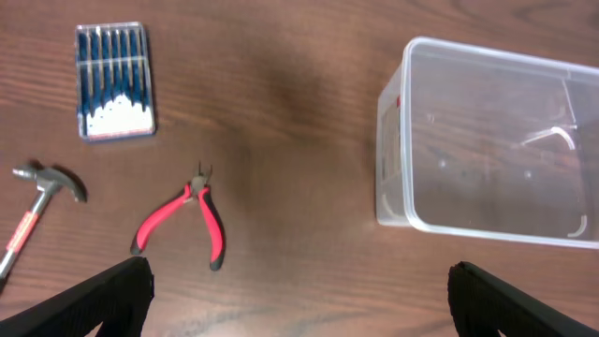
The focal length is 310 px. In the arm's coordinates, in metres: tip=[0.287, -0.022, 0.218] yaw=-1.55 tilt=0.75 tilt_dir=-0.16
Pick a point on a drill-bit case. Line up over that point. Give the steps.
Drill-bit case: pixel (115, 106)
Spot straight below the gripper: (263, 261)
Offset right in the picture ≈ -0.165 m
Offset up in the picture ≈ 0.157 m
Picture right, in the arm's axes = (cos(yaw), sin(yaw)) = (cos(-1.55), sin(-1.55)) = (0.021, -1.000)
Picture up, in the arm's axes = (-sin(yaw), cos(yaw)) = (1.000, 0.021)
Move = offset right * picture right + offset up * picture up = -0.165 * (0.021, -1.000) + 0.157 * (1.000, 0.021) = (0.154, 0.168) m
New position = tip + move = (0.287, -0.022) + (0.154, 0.168) = (0.441, 0.146) m
Length of the move = sqrt(0.154^2 + 0.168^2) = 0.228 m
Already lined up (within 0.02 m)? 0.228 >= 0.02, so no
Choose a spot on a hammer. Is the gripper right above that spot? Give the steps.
Hammer: pixel (51, 179)
Spot straight below the gripper: (263, 261)
Offset right in the picture ≈ -0.207 m
Offset up in the picture ≈ 0.073 m
Picture right, in the arm's axes = (cos(yaw), sin(yaw)) = (cos(-1.55), sin(-1.55)) = (0.021, -1.000)
Picture up, in the arm's axes = (-sin(yaw), cos(yaw)) = (1.000, 0.021)
Move = offset right * picture right + offset up * picture up = -0.207 * (0.021, -1.000) + 0.073 * (1.000, 0.021) = (0.069, 0.209) m
New position = tip + move = (0.287, -0.022) + (0.069, 0.209) = (0.356, 0.187) m
Length of the move = sqrt(0.069^2 + 0.209^2) = 0.220 m
Lined up (within 0.02 m)? 0.220 >= 0.02, so no
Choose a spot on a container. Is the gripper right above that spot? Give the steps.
Container: pixel (488, 124)
Spot straight below the gripper: (263, 261)
Offset right in the picture ≈ 0.281 m
Offset up in the picture ≈ 0.171 m
Picture right, in the arm's axes = (cos(yaw), sin(yaw)) = (cos(-1.55), sin(-1.55)) = (0.021, -1.000)
Picture up, in the arm's axes = (-sin(yaw), cos(yaw)) = (1.000, 0.021)
Move = offset right * picture right + offset up * picture up = 0.281 * (0.021, -1.000) + 0.171 * (1.000, 0.021) = (0.177, -0.277) m
New position = tip + move = (0.287, -0.022) + (0.177, -0.277) = (0.464, -0.299) m
Length of the move = sqrt(0.177^2 + (-0.277)^2) = 0.329 m
Lined up (within 0.02 m)? 0.329 >= 0.02, so no
